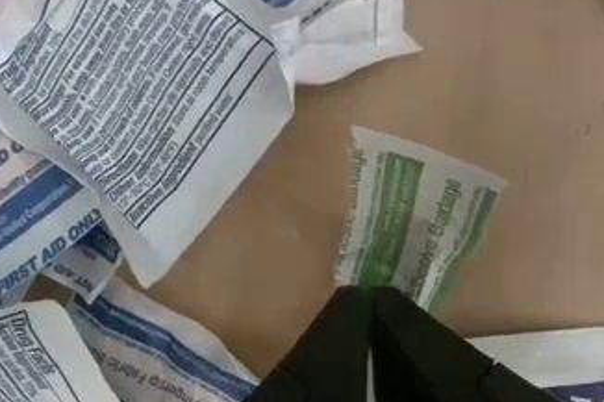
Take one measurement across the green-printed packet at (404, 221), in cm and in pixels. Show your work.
Actual span ≈ 2.4 cm
Edges: (347, 205), (479, 244)
Span in pixels = √((479 − 347)² + (244 − 205)²) = 138 px
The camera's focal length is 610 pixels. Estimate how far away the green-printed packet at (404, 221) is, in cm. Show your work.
Depth = focal length × actual span ÷ span in pixels = 610 × 2.4 ÷ 138 = 10.6 cm
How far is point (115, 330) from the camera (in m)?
0.11
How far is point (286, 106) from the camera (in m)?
0.09
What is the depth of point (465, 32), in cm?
10.3
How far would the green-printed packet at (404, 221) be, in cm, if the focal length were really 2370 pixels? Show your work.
Depth = focal length × actual span ÷ span in pixels = 2370 × 2.4 ÷ 138 = 41.2 cm
